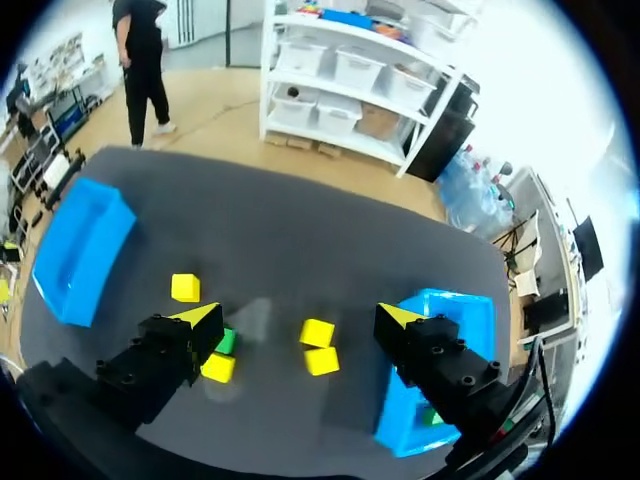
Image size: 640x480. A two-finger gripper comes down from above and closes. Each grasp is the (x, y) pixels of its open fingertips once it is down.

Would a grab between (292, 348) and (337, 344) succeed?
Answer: Yes

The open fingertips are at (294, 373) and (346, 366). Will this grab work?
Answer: Yes

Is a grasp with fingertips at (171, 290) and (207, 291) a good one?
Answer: Yes

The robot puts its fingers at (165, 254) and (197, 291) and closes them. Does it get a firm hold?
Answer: No

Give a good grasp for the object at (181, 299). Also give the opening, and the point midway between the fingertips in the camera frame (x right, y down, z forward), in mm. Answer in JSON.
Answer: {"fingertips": [[188, 315], [191, 266]], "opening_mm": 67, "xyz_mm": [-154, 74, 237]}

